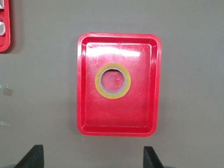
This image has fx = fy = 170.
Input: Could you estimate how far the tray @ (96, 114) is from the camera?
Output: 58.9 cm or so.
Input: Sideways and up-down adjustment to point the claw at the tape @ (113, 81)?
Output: Move the gripper 3.7 cm to the right and 3.5 cm up.
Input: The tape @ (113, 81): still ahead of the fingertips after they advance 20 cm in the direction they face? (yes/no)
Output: yes
